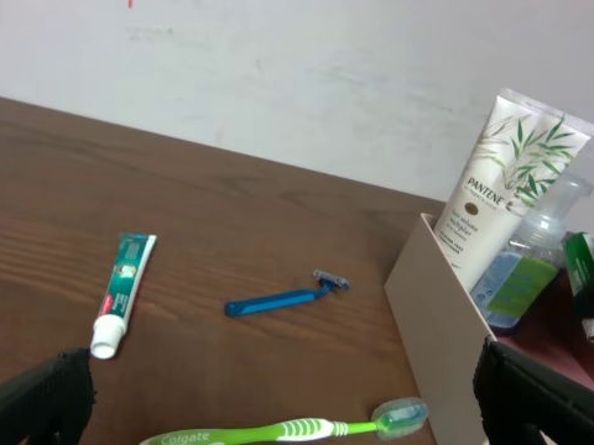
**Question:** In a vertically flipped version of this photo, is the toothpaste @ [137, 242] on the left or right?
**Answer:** Left.

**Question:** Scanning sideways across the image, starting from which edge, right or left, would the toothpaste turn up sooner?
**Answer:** Left.

